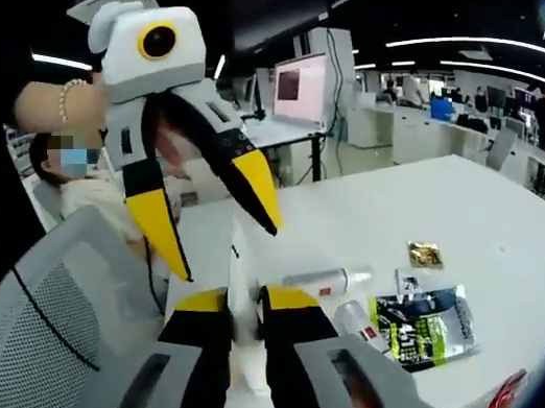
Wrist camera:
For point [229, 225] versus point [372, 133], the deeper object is point [372, 133].
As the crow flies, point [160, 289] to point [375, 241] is 0.376 metres.
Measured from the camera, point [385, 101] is 3.423 metres away.
